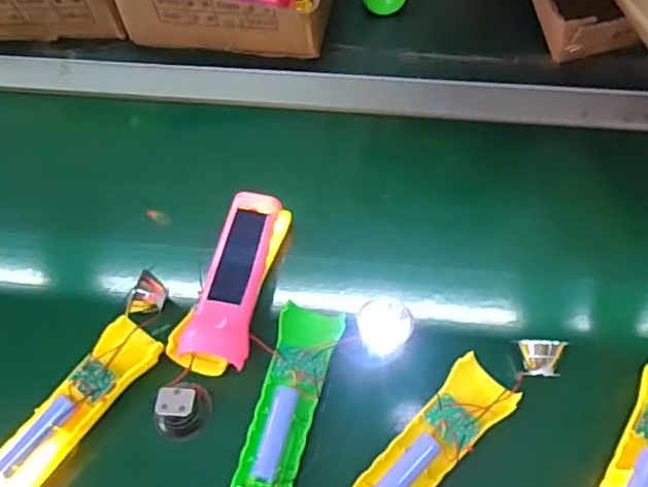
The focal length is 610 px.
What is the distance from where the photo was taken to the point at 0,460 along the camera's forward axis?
1.453 ft

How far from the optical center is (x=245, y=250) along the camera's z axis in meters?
0.509

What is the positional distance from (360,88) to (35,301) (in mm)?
543

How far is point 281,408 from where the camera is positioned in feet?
1.467

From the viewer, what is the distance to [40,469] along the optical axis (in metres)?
0.446

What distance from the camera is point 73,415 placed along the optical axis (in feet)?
1.494

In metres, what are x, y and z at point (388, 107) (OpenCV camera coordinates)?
(0.079, -0.160, 0.730)

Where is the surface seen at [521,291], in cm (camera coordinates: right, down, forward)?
(26.2, 6.4, 79.1)

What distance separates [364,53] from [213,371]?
376 millimetres

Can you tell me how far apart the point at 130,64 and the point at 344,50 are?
233mm

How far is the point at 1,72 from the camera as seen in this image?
679mm

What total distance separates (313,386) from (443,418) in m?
0.098

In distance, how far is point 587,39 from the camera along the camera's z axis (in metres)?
0.596

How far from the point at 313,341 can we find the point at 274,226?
0.114 metres

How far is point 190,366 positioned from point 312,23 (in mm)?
361

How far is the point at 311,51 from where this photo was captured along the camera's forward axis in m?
0.646

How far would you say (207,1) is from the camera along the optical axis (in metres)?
0.605

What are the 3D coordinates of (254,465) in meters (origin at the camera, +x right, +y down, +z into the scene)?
(-0.048, 0.157, 0.430)
